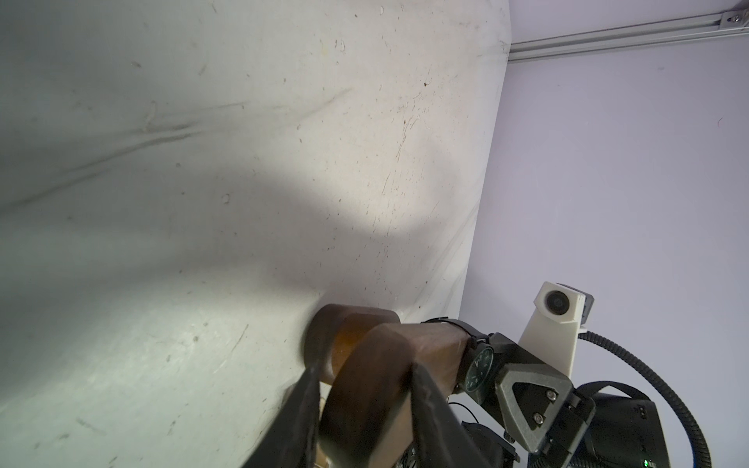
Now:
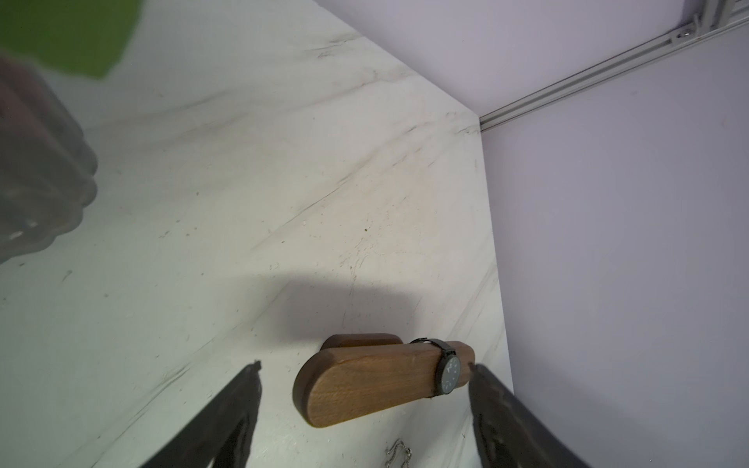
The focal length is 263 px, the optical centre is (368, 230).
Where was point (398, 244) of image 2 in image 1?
[439, 127]
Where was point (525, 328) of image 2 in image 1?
[481, 270]
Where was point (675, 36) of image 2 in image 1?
[726, 19]
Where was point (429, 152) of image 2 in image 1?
[481, 39]
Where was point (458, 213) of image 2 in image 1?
[476, 132]
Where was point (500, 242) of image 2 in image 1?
[484, 185]
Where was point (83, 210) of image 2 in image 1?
out of view
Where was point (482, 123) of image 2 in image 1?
[511, 51]
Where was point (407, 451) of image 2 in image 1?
hidden
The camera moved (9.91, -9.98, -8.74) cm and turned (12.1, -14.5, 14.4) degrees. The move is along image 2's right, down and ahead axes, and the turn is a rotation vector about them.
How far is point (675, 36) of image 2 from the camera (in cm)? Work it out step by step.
Match in image 1: (726, 19)
Lens distortion: small, but non-square pixels can throw off triangulation
Estimated depth ≈ 48.2 cm
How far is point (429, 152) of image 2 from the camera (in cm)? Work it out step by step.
Match in image 1: (481, 39)
Lens distortion: small, but non-square pixels can throw off triangulation
Estimated depth ≈ 49.8 cm
